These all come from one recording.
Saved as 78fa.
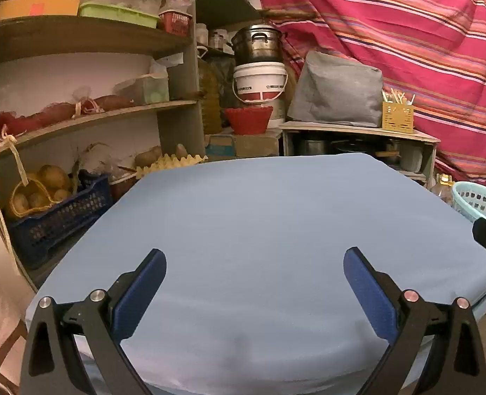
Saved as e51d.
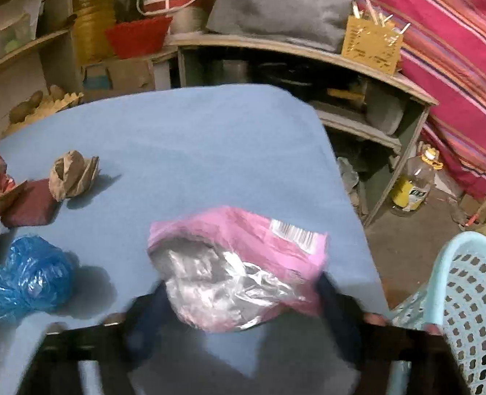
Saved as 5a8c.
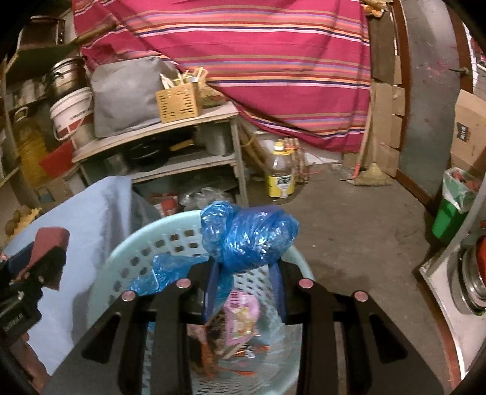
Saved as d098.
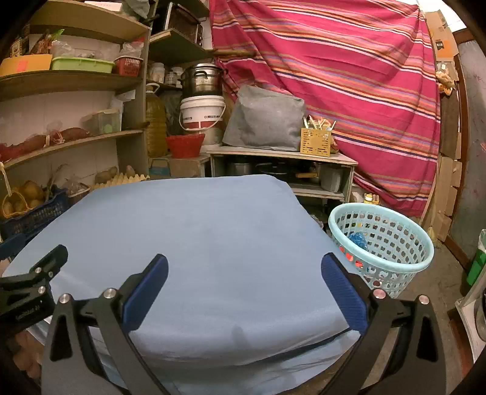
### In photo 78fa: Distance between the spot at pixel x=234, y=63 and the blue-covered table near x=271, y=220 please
Estimated: 1.158 m.

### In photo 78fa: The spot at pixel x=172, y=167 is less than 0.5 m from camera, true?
No.

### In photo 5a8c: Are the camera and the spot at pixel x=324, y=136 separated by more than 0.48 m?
Yes.

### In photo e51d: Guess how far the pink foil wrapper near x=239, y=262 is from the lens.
The pink foil wrapper near x=239, y=262 sits about 0.105 m away.

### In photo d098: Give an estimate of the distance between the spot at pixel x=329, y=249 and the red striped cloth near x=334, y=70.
I'd say 1.228 m.

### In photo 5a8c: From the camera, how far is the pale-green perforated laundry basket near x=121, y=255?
0.199 m, roughly.

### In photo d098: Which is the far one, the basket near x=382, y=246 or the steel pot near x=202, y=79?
That would be the steel pot.

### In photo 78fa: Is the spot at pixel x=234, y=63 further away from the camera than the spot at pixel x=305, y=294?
Yes.

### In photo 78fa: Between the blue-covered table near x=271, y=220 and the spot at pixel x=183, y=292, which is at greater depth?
It's the blue-covered table near x=271, y=220.

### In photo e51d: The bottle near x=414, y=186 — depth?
Looks like 0.727 m.

